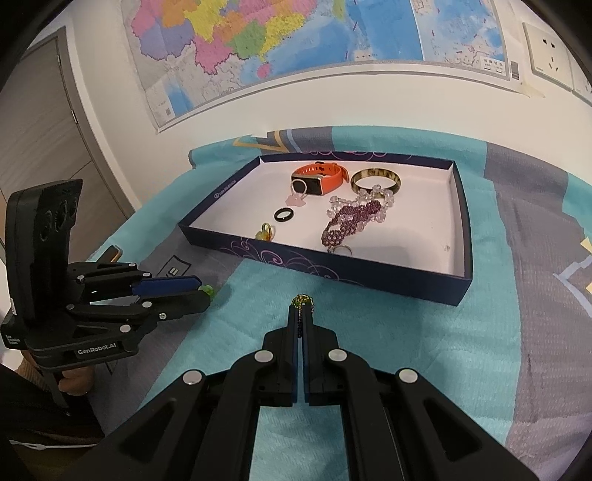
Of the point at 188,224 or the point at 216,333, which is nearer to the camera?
the point at 216,333

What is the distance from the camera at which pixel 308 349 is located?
0.277 feet

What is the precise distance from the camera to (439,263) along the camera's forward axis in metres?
0.159

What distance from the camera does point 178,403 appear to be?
0.170 ft

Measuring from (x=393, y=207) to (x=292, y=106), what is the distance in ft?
0.934

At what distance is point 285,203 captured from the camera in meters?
0.271

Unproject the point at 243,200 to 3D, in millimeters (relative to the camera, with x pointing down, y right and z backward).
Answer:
(-78, -75, -303)

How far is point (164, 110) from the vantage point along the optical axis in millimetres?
502

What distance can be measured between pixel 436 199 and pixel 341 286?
15.3 centimetres

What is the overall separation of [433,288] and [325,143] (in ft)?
1.043

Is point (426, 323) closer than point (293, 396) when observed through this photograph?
No

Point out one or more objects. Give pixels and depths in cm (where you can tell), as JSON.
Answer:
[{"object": "yellow-green ring", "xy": [266, 232]}, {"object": "dark blue tray", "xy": [370, 285], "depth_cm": 15.9}, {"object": "wall map", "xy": [296, 55]}, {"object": "phone", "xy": [113, 255], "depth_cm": 30.7}, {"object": "orange watch", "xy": [320, 177], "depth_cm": 24.9}, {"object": "brown bangle", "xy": [375, 179]}]

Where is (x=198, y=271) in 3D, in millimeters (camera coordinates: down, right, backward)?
(17, -105, -227)

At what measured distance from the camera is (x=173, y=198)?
41.1 cm

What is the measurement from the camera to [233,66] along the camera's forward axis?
12.77 inches

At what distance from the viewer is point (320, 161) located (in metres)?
0.296

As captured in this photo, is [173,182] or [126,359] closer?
[126,359]

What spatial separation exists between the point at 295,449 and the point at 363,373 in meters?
0.080
